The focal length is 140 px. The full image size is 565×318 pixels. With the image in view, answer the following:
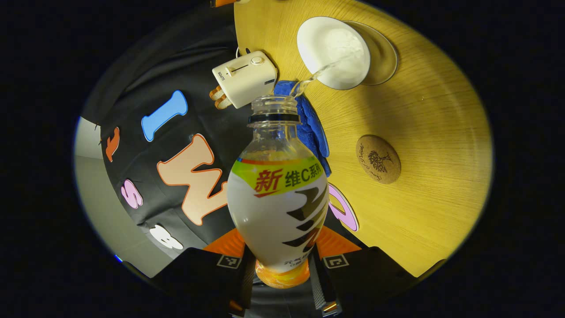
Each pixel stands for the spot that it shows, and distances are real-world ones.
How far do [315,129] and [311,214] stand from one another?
32.1 centimetres

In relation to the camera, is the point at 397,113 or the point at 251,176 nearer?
the point at 251,176

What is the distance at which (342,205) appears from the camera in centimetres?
53.3

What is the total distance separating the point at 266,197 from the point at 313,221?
0.102 feet

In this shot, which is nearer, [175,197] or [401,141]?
[401,141]

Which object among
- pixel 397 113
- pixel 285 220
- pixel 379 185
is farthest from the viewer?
pixel 379 185

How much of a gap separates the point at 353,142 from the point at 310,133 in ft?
0.454

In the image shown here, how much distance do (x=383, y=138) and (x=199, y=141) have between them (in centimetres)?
63.2

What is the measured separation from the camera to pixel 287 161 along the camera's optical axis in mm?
73

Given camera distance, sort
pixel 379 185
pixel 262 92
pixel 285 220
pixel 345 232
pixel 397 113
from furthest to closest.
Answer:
pixel 345 232
pixel 262 92
pixel 379 185
pixel 397 113
pixel 285 220

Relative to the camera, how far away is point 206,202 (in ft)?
1.797

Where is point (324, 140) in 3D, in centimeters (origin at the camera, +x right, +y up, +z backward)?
(11.1, 6.6, -37.1)

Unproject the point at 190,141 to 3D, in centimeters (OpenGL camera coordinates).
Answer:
(-41.0, 10.0, -51.9)

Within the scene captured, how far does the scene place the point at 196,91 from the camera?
19.44 inches

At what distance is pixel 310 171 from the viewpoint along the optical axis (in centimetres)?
7.5

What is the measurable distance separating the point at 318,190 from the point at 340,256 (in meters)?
0.053

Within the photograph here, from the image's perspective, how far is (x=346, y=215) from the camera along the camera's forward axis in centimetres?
54.3

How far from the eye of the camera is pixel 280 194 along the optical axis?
0.066 meters

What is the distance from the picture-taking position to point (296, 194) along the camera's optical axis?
67 mm

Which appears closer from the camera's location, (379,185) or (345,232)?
(379,185)

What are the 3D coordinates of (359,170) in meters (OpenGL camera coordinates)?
(0.179, -0.025, -0.302)

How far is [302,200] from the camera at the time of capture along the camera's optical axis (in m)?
0.067

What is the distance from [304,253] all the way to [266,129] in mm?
96
